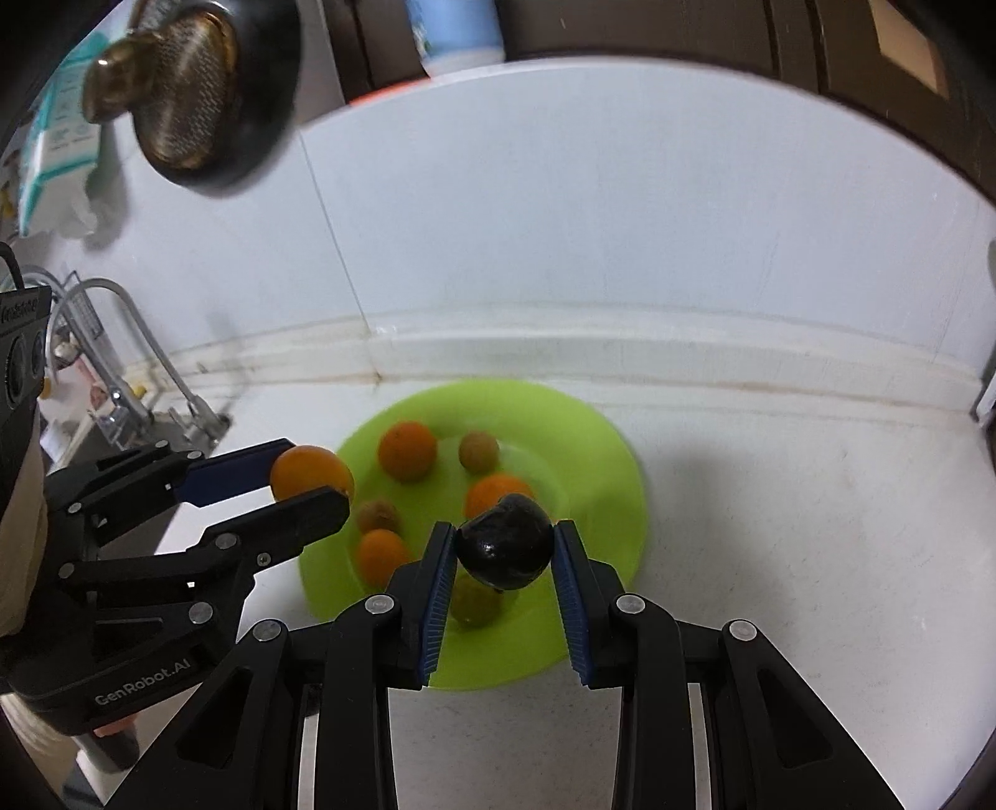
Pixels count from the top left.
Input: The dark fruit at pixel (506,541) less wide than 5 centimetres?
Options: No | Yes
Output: Yes
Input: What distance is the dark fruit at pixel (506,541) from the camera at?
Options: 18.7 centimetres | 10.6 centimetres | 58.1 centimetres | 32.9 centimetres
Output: 10.6 centimetres
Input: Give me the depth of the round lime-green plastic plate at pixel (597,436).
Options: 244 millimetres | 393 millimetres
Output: 244 millimetres
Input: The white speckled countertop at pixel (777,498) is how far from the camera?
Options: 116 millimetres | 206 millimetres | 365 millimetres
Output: 206 millimetres
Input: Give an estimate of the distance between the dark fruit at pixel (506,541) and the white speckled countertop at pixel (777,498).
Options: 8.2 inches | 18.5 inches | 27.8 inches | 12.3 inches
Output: 8.2 inches
